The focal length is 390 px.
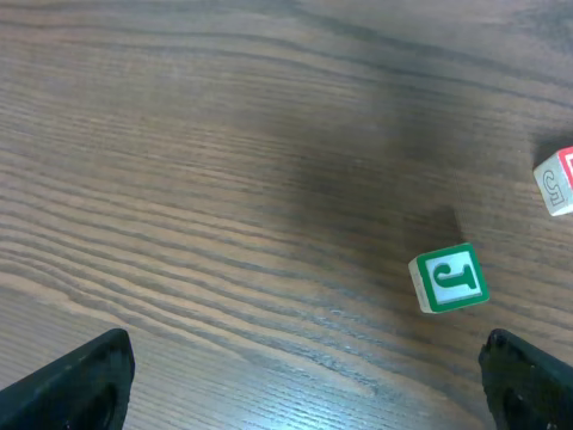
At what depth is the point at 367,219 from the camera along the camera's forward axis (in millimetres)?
236

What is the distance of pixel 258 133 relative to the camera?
0.261 m

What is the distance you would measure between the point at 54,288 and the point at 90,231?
0.143 feet

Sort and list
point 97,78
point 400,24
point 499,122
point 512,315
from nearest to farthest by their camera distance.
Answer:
1. point 512,315
2. point 499,122
3. point 400,24
4. point 97,78

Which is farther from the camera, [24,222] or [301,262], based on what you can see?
[24,222]

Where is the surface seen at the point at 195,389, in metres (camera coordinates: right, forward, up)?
(-0.054, 0.231, -0.104)

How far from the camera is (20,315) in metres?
0.261

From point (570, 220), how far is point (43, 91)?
0.371 meters

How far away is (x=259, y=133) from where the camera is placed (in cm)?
26.1

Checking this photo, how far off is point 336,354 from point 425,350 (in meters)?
0.050

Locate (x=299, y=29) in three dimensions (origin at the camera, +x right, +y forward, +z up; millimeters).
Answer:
(9, 275, 132)

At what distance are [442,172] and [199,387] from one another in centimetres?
19.5

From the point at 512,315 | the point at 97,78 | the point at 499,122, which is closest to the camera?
the point at 512,315

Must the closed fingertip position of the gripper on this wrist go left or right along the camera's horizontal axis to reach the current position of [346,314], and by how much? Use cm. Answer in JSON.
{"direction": "right", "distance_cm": 3.2}

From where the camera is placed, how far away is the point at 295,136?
256 millimetres

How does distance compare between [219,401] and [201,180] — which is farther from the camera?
[201,180]

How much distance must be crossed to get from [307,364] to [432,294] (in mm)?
83

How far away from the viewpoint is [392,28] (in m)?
0.262

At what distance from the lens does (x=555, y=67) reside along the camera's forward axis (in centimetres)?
23.7

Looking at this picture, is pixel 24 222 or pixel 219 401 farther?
pixel 24 222

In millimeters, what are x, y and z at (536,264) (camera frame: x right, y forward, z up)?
(143, 214, -28)

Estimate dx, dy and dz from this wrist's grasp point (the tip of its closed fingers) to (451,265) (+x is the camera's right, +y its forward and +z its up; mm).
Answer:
(81, 98, 8)

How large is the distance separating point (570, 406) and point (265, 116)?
233mm

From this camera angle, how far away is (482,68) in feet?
0.803

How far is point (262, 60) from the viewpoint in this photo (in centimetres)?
27.4

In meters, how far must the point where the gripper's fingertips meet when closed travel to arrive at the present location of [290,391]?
0.143

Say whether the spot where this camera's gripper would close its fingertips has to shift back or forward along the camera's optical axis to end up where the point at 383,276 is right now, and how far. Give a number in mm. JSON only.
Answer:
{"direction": "forward", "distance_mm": 132}
